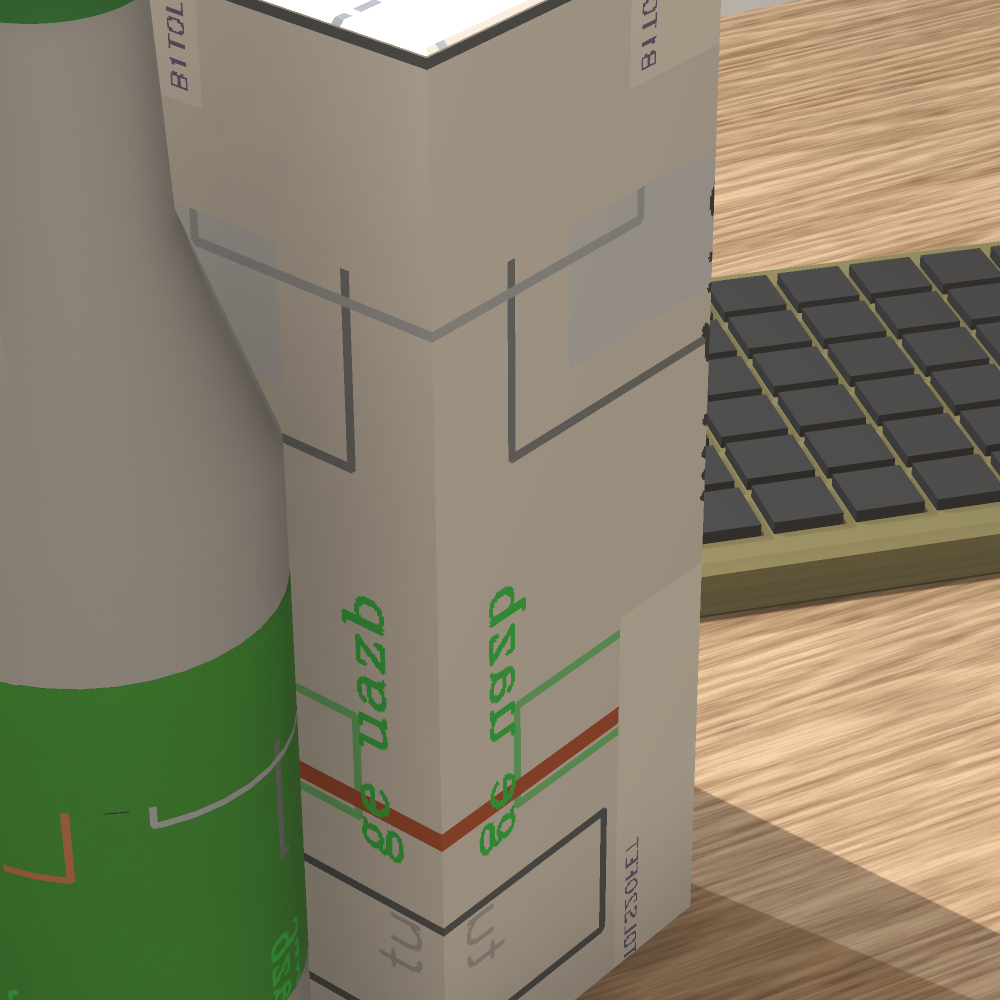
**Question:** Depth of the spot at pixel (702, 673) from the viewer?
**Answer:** About 26.1 in

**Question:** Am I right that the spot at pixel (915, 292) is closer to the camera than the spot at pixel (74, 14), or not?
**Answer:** No

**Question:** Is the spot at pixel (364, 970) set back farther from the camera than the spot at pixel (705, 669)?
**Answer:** No

